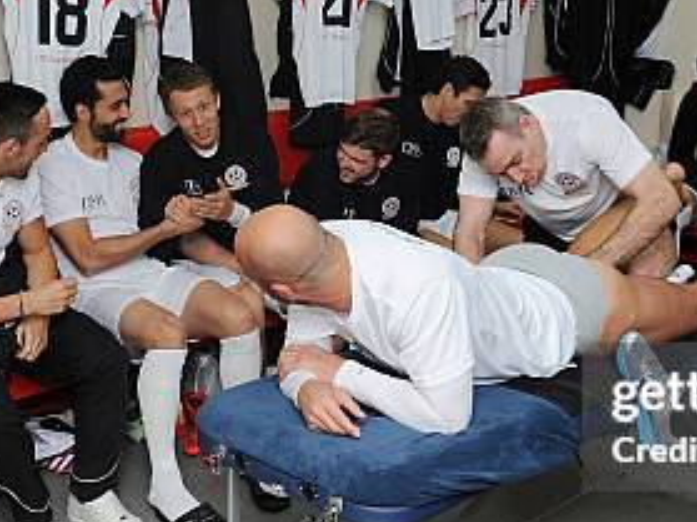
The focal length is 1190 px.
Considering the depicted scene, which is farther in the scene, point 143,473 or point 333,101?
point 333,101

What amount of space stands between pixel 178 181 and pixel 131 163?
0.16 meters

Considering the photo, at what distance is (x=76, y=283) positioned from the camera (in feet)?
10.6

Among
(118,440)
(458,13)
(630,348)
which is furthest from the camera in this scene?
(458,13)

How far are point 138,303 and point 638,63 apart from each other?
3.14 metres

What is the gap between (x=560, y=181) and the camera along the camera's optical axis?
11.0ft

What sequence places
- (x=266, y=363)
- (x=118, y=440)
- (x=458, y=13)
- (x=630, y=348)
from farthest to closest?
(x=458, y=13) → (x=266, y=363) → (x=118, y=440) → (x=630, y=348)

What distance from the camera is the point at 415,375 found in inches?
87.6

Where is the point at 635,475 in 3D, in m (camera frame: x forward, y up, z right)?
(3.41, -0.63, 0.84)

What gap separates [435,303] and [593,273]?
70cm

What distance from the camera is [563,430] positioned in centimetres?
241

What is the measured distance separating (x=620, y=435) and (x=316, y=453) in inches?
31.7

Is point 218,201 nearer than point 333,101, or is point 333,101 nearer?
point 218,201

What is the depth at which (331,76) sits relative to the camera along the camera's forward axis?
4465 mm

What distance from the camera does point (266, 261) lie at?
217 centimetres

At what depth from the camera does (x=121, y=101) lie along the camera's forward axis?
349cm

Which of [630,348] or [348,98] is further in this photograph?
[348,98]

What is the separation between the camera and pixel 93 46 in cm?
380

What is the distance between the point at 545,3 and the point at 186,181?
2.53 metres

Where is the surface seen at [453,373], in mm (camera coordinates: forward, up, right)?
(2215, -210, 197)

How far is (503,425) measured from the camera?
231 cm

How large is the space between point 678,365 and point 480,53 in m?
2.67

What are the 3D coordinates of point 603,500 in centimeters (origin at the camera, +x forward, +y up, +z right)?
(331, -68, 72)
